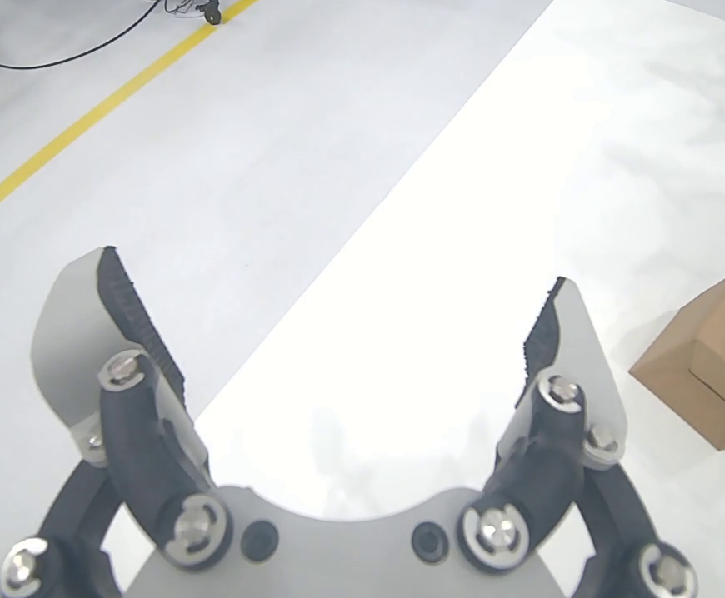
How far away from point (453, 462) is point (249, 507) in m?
0.262

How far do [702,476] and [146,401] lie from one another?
1.198 feet

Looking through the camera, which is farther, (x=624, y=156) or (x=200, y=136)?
(x=200, y=136)

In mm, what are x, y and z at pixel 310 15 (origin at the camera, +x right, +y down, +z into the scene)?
(-230, -1261, 1639)

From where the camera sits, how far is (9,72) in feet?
5.563

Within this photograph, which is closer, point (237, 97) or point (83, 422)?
point (83, 422)

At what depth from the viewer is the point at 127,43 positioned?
5.556ft

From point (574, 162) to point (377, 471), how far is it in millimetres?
359

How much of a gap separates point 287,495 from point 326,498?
0.028 metres

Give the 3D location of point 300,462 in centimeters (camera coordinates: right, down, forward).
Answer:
(-4.6, 12.0, 30.3)

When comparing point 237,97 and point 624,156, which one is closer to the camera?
point 624,156

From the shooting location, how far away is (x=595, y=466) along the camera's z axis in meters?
0.083

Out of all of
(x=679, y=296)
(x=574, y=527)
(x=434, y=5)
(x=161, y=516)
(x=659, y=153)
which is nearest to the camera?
(x=161, y=516)

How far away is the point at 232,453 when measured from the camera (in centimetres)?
30.7

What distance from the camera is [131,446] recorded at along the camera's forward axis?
7.2 cm

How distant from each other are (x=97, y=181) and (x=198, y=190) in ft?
1.295

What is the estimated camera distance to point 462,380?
1.059 ft

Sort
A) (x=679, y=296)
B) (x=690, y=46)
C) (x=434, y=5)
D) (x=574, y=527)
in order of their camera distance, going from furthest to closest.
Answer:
1. (x=434, y=5)
2. (x=690, y=46)
3. (x=679, y=296)
4. (x=574, y=527)

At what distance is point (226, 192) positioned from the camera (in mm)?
1229

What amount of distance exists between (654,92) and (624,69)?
49mm

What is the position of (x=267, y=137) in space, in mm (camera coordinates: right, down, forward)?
(-329, -554, 1318)

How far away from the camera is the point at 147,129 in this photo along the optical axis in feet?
4.586

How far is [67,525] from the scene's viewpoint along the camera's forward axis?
0.075 meters
